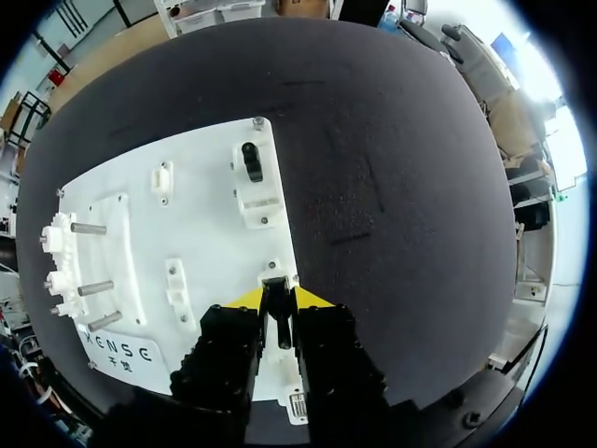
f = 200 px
<question>depth from camera for the point at (424, 302)
In mm, please.</question>
<answer>155</answer>
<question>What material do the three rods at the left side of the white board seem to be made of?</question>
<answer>Metal</answer>
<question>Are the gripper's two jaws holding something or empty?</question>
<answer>The jaws are closed around a black object.</answer>
<question>Between the point at (224, 143) and the thin dark plug near (277, 316), how far is it in mm?</question>
<answer>132</answer>
<question>The point at (197, 292) vs the thin dark plug near (277, 316): is the first one farther from the camera? Write 1 for yes and 0 for no.</question>
<answer>1</answer>
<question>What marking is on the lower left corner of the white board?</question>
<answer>Dark lettering, a logo reading XENSE</answer>
<question>Let me know the depth of the white holder near (259, 203). In mm, please.</question>
<answer>124</answer>
